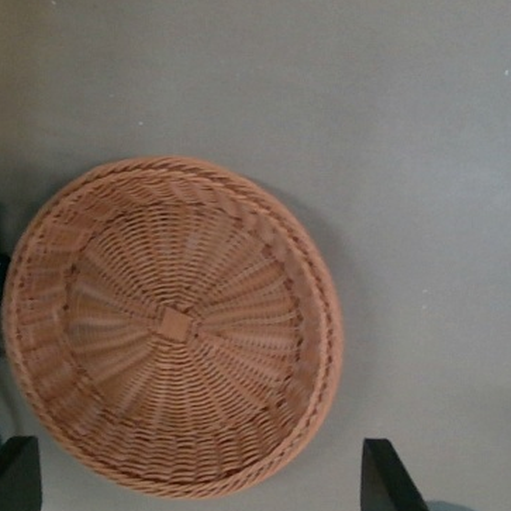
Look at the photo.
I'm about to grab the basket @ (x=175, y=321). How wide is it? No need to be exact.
approximately 29 centimeters
